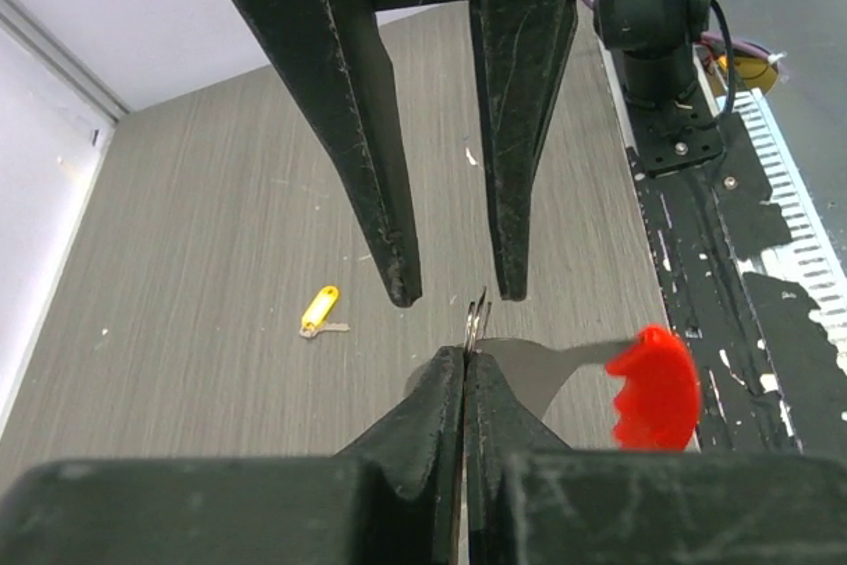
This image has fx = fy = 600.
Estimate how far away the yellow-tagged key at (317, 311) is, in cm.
57.8
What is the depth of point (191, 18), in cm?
81.2
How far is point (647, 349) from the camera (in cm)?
17.0
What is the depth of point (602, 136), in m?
0.583
